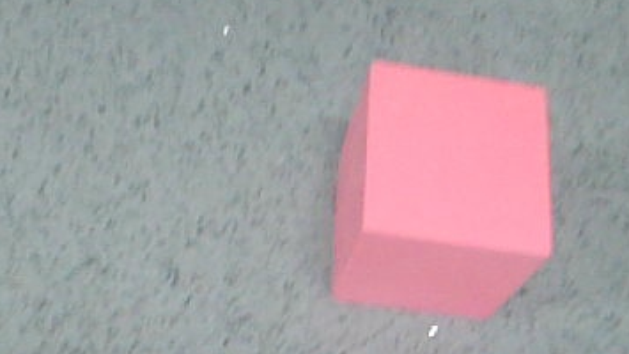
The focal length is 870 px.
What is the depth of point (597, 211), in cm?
34.7
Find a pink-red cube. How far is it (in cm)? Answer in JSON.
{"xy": [442, 207], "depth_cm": 26.4}
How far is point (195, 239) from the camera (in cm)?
31.0
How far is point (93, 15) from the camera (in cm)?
34.0
